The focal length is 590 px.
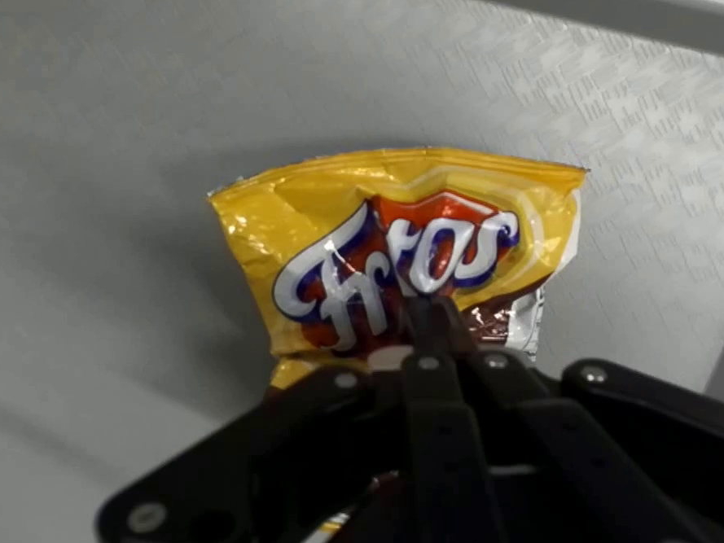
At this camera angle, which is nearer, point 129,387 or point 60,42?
point 60,42

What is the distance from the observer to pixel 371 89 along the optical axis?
8.18 inches

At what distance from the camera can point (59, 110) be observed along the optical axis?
0.207 m

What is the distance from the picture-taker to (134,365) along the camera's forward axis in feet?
0.772

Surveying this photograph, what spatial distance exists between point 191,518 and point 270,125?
15.5 centimetres

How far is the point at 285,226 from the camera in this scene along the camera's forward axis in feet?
0.590

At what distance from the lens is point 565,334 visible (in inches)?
9.24

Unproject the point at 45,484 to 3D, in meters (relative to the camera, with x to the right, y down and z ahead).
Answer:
(-0.138, 0.093, 0.251)

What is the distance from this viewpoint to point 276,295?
0.597 feet

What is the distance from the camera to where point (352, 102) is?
209 mm

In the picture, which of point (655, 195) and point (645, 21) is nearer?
point (645, 21)

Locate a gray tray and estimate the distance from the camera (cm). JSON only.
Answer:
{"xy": [23, 165], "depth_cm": 21.3}

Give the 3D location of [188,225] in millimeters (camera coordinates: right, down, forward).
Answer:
(-65, -17, 220)

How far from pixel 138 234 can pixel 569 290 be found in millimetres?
164

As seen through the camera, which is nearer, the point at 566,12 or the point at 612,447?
the point at 612,447

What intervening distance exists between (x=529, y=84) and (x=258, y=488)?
16.8 cm

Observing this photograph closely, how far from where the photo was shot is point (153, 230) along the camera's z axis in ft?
0.722

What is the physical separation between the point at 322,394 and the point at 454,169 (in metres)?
0.085
